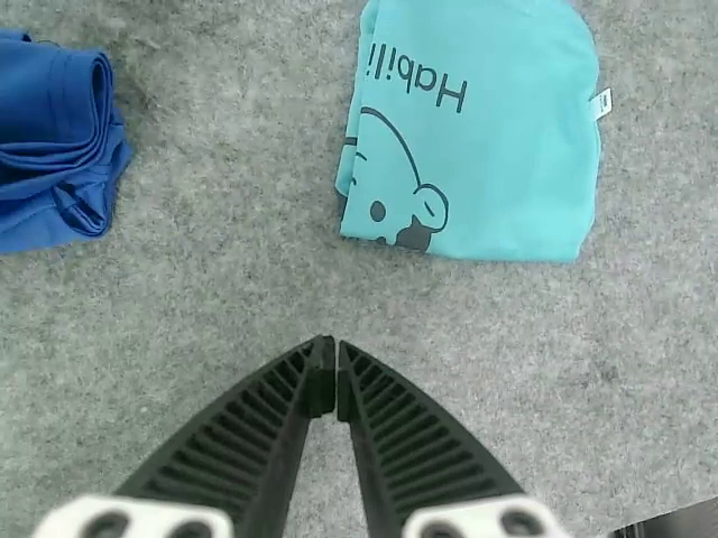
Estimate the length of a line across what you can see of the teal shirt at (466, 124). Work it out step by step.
Real size ~ 15.0 cm
Edge pixels: (349, 113), (599, 138)
Size in the image = sqrt((599 - 349)**2 + (138 - 113)**2) = 251 px
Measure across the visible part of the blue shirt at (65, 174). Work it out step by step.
Real size ~ 8.8 cm
Edge pixels: (65, 48), (65, 243)
Size in the image = 243 - 48 = 195 px
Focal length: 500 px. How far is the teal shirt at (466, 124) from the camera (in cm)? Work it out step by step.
Distance = focal length * real size / size in the image = 500 * 15.0 / 251 = 29.9 cm
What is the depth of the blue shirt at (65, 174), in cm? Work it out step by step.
Distance = focal length * real size / size in the image = 500 * 8.8 / 195 = 22.6 cm
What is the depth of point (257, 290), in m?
0.279
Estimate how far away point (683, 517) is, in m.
0.346
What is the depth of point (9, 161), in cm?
21.3
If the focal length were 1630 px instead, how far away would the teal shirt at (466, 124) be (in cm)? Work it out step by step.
Distance = focal length * real size / size in the image = 1630 * 15.0 / 251 = 97.4 cm
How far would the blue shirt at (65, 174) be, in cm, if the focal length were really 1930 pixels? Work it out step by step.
Distance = focal length * real size / size in the image = 1930 * 8.8 / 195 = 87.1 cm
